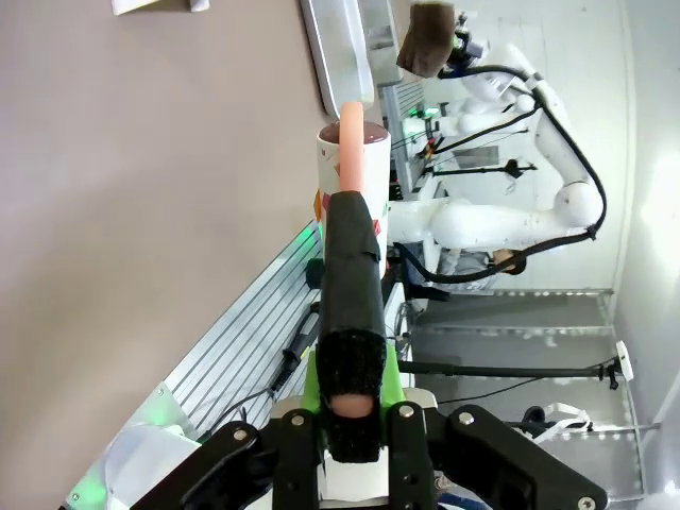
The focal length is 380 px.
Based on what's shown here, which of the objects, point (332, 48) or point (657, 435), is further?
point (657, 435)

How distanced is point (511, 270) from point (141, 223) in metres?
2.853

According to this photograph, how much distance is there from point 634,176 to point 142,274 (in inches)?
163.77

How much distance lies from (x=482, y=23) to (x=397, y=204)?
3204mm

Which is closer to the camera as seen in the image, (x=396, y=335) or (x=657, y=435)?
(x=396, y=335)

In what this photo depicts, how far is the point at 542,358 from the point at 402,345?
2.717 meters

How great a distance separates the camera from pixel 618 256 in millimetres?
3553

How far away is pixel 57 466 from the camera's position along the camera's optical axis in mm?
228

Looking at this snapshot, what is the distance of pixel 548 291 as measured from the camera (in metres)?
4.106

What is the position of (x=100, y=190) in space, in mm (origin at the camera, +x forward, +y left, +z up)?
(281, 215, 73)

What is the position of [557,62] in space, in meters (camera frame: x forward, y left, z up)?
(2.924, -2.026, 2.057)

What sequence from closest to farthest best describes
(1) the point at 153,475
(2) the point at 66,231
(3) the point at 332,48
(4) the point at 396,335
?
(2) the point at 66,231
(1) the point at 153,475
(3) the point at 332,48
(4) the point at 396,335

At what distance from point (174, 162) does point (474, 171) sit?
2.785 meters

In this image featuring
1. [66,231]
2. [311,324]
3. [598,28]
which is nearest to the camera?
[66,231]

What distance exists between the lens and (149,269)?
0.340 metres

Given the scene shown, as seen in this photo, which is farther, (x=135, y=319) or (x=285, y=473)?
(x=135, y=319)

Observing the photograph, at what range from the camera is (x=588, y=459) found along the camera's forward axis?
2480mm

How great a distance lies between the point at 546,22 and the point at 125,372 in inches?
161.20

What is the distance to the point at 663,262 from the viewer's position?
240.7 centimetres

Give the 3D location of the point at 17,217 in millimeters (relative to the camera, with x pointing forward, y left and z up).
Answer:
(207, 244, 43)

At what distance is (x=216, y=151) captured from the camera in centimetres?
42.4

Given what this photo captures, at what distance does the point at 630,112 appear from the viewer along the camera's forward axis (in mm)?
2803

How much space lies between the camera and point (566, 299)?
13.056ft
